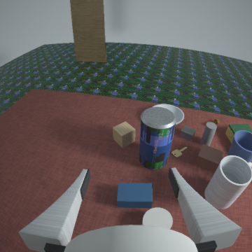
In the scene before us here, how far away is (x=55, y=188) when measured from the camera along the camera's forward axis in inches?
13.26

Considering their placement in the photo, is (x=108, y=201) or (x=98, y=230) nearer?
(x=98, y=230)

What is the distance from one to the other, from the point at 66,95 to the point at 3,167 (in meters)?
0.354

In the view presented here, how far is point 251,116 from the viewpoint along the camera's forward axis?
74.20 inches

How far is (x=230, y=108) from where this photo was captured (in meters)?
2.014

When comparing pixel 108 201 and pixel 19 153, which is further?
pixel 19 153

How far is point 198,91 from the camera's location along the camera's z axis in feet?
7.672

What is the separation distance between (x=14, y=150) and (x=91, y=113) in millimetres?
256

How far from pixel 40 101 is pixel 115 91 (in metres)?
1.779

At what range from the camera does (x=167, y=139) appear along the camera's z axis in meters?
0.320

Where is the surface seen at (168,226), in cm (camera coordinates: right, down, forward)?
(6.7, 16.1, 25.1)

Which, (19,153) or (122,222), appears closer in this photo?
(122,222)

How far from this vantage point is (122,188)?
0.311 metres

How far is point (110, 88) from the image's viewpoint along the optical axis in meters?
2.432

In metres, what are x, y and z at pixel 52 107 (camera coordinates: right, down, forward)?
(-0.254, -0.064, 0.578)

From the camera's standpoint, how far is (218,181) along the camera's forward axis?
0.872 ft

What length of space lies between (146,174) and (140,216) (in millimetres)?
97
